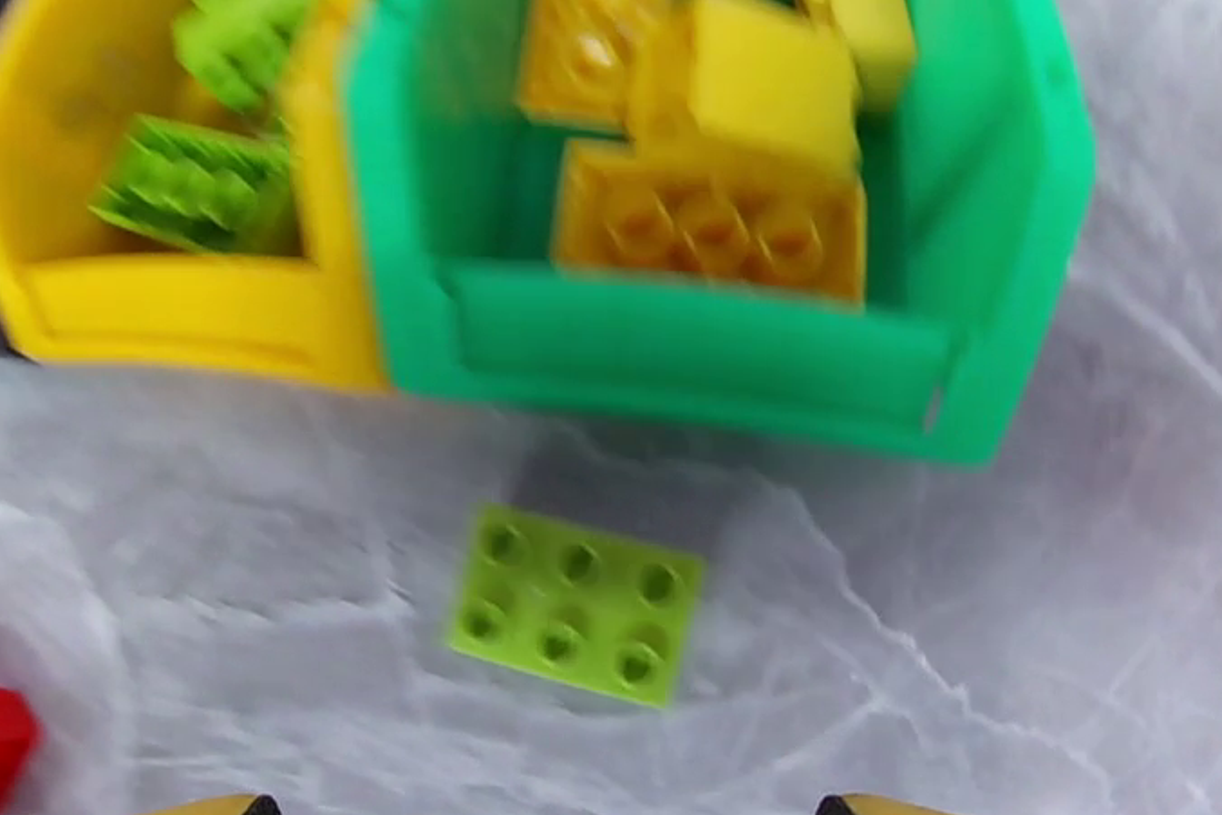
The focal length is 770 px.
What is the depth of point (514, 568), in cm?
15.1
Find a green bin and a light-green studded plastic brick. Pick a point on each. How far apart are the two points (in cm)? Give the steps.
Green bin: pixel (980, 170), depth ≈ 11.4 cm
Light-green studded plastic brick: pixel (573, 606), depth ≈ 14.9 cm
Offset across the image ≈ 11.0 cm
Depth offset = 14.9 − 11.4 = 3.5 cm
Total distance = √(offset across the image² + depth offset²) = √(11.0² + 3.5²) = 11.5 cm
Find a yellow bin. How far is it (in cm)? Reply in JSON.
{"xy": [76, 56], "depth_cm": 15.8}
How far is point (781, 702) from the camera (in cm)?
15.8
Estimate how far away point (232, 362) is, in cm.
15.9
